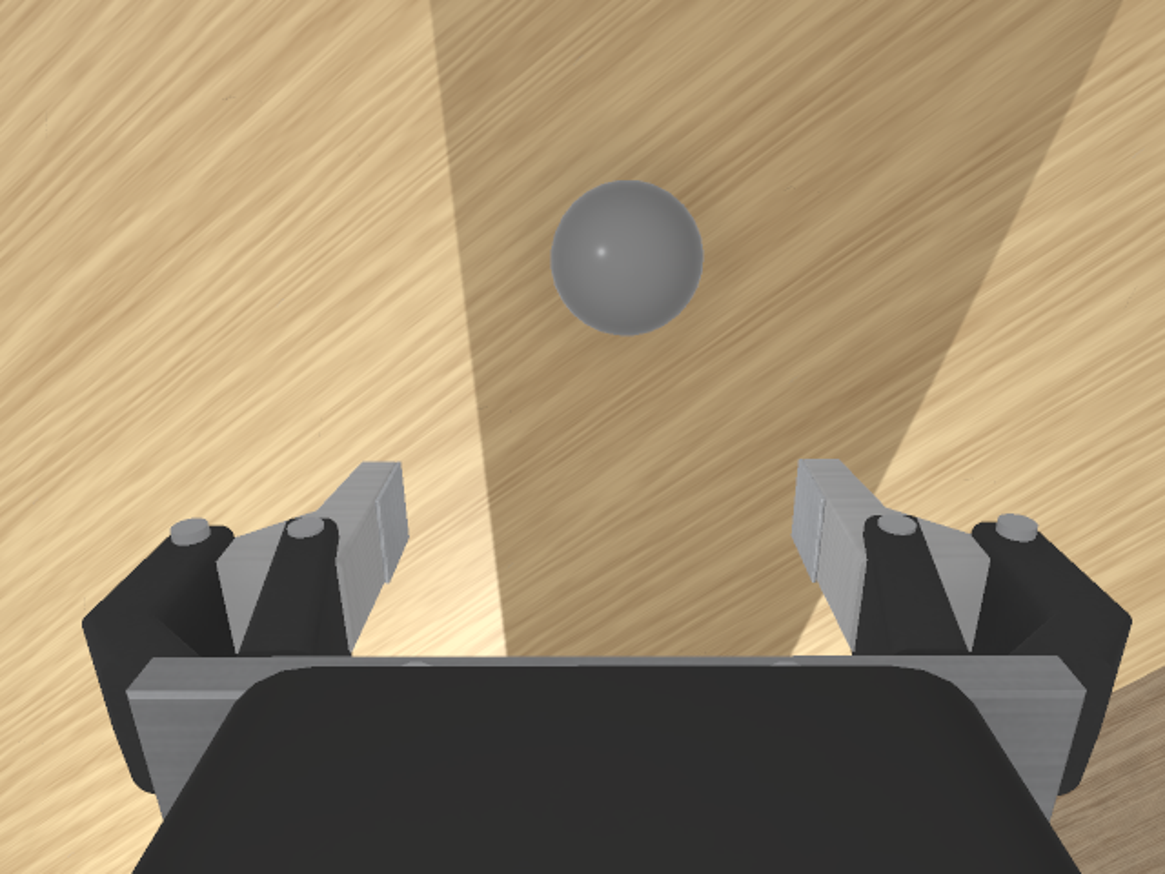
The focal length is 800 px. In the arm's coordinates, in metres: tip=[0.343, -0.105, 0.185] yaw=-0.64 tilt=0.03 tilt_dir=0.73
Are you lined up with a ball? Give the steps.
Ball: at (627, 257)
Spot straight below the gripper: (594, 280)
Gap right in the image: about 0.013 m
Gap up in the image: about 0.010 m
Image right, in the arm's axes = (cos(yaw), sin(yaw)) = (cos(-0.64), sin(-0.64)) = (0.802, -0.597)
Image up, in the arm's axes = (-sin(yaw), cos(yaw)) = (0.597, 0.802)
Move = gap right * image right + gap up * image up = 0.013 * (0.802, -0.597) + 0.010 * (0.597, 0.802) = (0.016, 0.000) m
New position = tip + move = (0.343, -0.105) + (0.016, 0.000) = (0.359, -0.105) m
Length of the move = sqrt(0.016^2 + 0.000^2) = 0.016 m
Lined up (within 0.02 m)? 0.016 < 0.02, so yes
